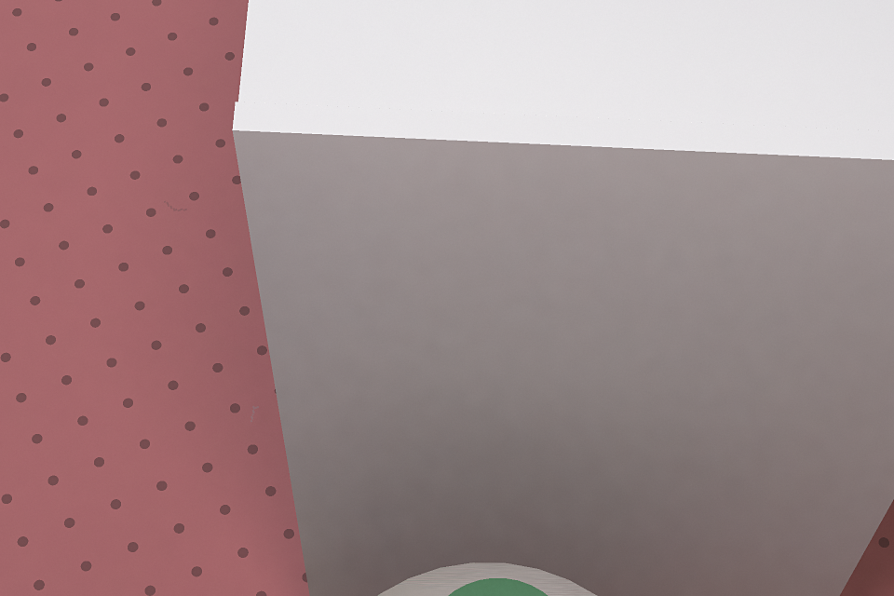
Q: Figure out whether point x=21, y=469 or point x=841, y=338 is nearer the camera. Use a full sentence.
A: Looking at point x=841, y=338 and point x=21, y=469, what sits nearer the lens is point x=841, y=338.
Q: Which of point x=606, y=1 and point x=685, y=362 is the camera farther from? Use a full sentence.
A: Given point x=606, y=1 and point x=685, y=362, the farther one from the lens is point x=685, y=362.
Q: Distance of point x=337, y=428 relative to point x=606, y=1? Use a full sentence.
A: The vector from point x=606, y=1 to point x=337, y=428 has a length of 16 centimeters.
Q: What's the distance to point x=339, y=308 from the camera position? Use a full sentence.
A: The distance between the camera and point x=339, y=308 comes out to 48 centimeters.
